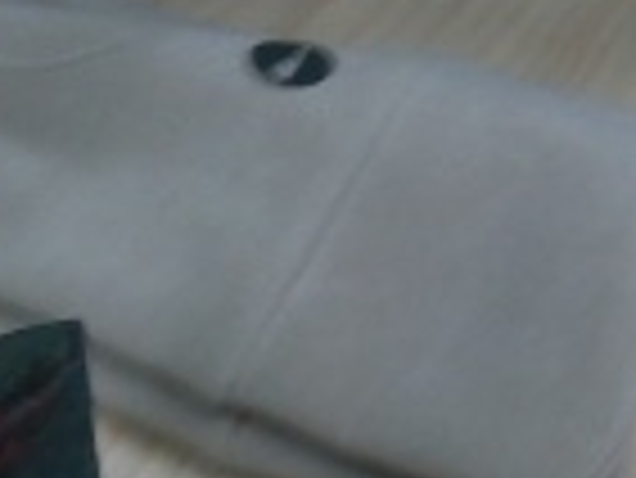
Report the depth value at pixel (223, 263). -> Its depth is about 16.3 cm.
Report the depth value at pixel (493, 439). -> Its depth is about 14.5 cm.
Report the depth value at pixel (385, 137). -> Its depth is about 16.6 cm.
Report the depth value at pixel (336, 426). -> Its depth is about 15.1 cm.
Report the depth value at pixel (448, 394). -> Its depth is about 14.8 cm.
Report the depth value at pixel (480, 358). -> Its depth is about 14.9 cm.
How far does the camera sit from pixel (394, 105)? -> Roughly 16.8 cm.
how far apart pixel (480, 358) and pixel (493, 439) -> ~1.3 cm
